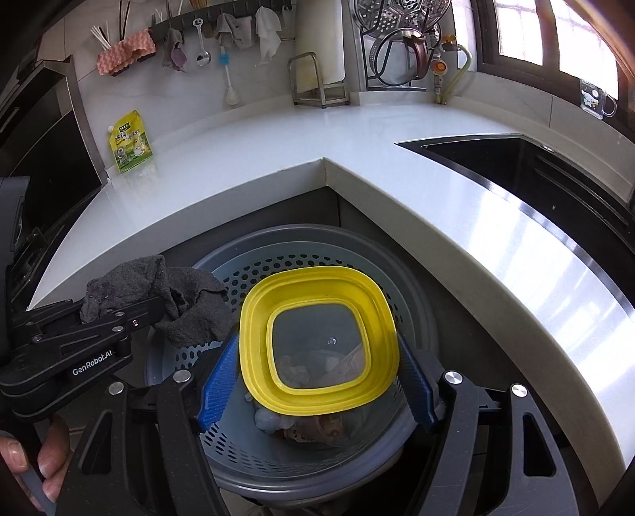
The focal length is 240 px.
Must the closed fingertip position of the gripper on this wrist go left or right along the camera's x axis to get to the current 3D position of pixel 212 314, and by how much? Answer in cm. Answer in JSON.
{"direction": "left", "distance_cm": 8.0}

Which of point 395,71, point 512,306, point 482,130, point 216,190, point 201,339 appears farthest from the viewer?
point 395,71

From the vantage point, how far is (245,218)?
260 millimetres

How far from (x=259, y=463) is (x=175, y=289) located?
0.17 m

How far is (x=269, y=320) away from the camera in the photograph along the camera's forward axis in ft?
0.38

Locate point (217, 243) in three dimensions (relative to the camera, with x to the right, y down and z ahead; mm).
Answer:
(-117, -32, 266)

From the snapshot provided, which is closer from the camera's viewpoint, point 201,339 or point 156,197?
point 201,339

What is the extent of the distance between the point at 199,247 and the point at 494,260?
27.9cm

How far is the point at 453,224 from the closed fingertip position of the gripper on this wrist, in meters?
0.11

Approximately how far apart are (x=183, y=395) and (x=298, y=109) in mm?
695

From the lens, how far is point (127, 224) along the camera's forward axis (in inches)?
8.80

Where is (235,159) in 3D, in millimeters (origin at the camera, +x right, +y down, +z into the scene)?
(-115, -152, 296)

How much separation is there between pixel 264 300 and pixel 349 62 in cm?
65.4

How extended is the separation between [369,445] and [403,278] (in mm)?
136

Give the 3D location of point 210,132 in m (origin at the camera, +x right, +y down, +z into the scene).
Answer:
(-0.304, -0.387, 0.558)

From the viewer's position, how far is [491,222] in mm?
141

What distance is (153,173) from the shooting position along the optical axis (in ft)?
1.22

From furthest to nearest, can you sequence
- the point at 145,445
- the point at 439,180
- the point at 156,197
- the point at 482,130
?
the point at 482,130, the point at 156,197, the point at 439,180, the point at 145,445

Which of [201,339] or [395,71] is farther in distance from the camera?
[395,71]

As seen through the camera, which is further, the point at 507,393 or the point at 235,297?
the point at 235,297

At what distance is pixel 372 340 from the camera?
0.354 ft

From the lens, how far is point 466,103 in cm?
49.6

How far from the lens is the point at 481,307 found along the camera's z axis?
12.4 centimetres

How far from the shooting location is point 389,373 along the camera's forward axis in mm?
95

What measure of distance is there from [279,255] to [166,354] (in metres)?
0.17

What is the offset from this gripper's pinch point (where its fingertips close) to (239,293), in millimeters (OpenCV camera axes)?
(-105, -6, 176)

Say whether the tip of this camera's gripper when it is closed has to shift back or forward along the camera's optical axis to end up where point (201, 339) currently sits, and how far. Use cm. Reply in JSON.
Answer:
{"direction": "forward", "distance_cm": 3.3}
